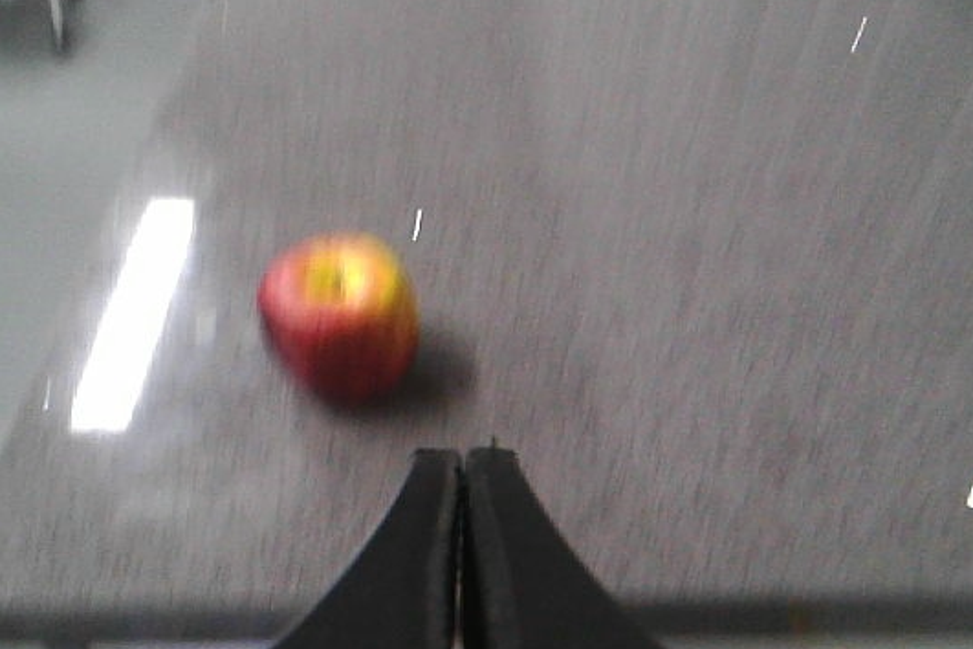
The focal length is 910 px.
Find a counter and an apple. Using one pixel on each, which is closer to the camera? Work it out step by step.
Counter: pixel (667, 153), depth ≈ 59.9 cm
Apple: pixel (339, 316), depth ≈ 39.6 cm
Compare the depths: 39.6 < 59.9
Closer to the camera: apple
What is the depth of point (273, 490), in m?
0.378
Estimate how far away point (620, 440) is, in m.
0.405
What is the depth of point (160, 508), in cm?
37.3
